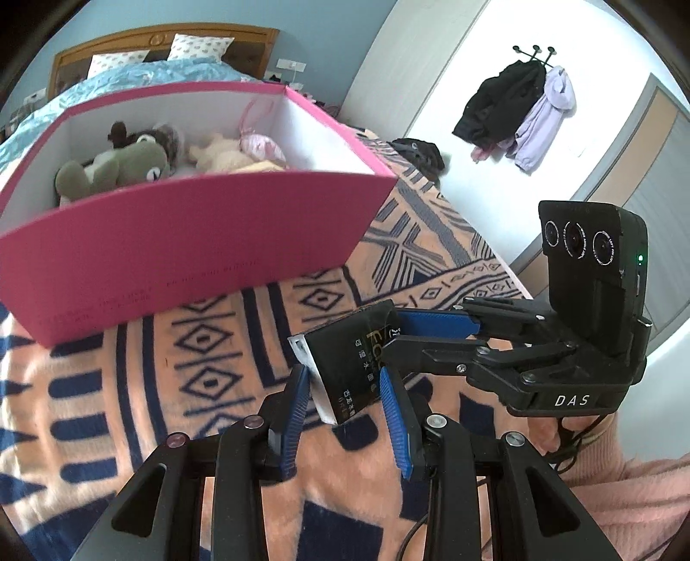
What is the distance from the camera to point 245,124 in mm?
274

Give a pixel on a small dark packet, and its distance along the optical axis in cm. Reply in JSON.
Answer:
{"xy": [352, 366], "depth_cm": 12.0}

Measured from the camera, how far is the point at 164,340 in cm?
14.9

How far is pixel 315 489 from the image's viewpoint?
5.34 inches

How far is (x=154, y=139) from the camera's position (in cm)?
18.3

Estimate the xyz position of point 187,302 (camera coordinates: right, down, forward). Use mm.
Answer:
(-116, -1, 169)

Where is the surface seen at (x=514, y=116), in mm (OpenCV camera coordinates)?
(835, -937, 881)

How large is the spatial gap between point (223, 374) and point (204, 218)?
0.323 feet

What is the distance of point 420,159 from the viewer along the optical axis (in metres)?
1.384

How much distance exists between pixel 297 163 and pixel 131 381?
0.897 feet

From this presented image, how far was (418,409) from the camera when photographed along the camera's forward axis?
3.36 inches

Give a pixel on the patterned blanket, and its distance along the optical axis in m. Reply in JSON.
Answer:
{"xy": [181, 388], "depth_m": 0.139}

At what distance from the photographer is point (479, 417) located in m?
0.215

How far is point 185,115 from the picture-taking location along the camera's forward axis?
21.2 cm

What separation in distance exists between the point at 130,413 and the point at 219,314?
98mm

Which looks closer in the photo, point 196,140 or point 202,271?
point 202,271

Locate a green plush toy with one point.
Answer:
[116,167]

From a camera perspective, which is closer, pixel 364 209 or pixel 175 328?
pixel 175 328

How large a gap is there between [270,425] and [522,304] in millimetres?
183

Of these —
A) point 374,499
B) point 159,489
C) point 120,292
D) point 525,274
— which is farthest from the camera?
point 525,274

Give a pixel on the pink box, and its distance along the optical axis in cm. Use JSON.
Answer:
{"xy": [207, 234], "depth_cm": 13.0}
